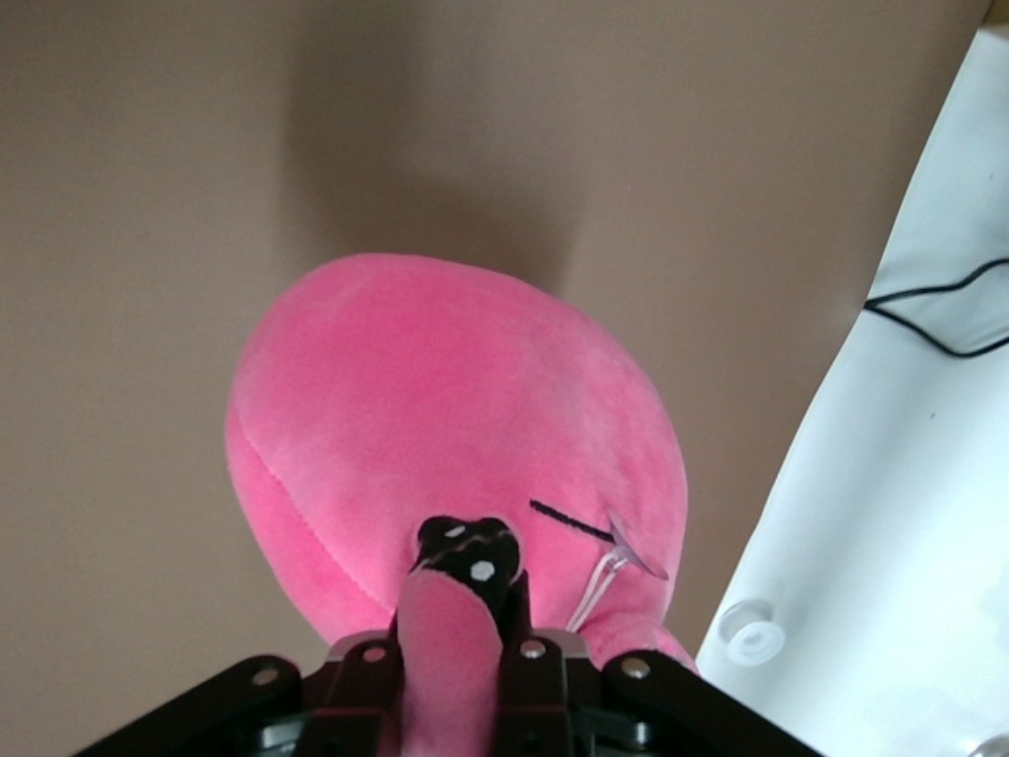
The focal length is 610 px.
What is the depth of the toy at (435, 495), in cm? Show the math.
True size ≈ 14.0 cm
Edges: (272, 565), (659, 400)
Size in pixels = sqrt((659 - 272)^2 + (565 - 400)^2) = 421 px
Depth = focal length * true size / size in pixels = 610 * 14.0 / 421 = 20.3 cm
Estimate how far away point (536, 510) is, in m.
0.178
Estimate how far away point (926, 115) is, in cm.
44.6
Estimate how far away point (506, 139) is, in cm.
40.7
